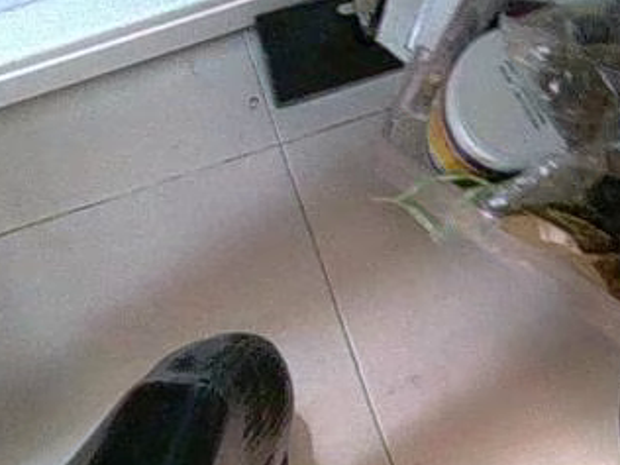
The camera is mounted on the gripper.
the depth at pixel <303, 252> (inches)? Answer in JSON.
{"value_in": 26.1}
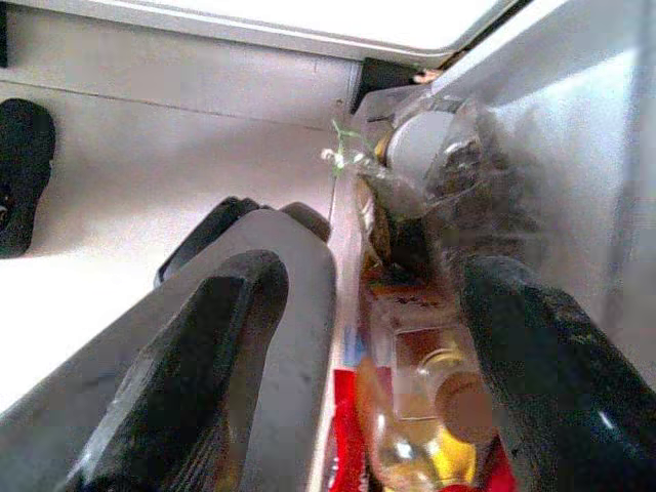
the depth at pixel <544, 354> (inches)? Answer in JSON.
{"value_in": 2.6}
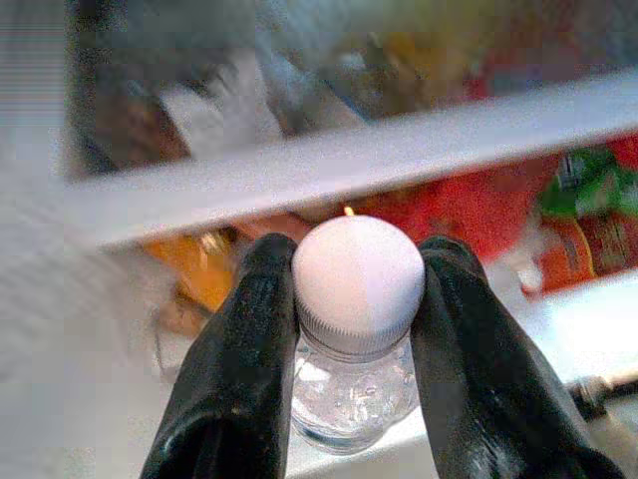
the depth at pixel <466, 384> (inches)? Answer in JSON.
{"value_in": 2.4}
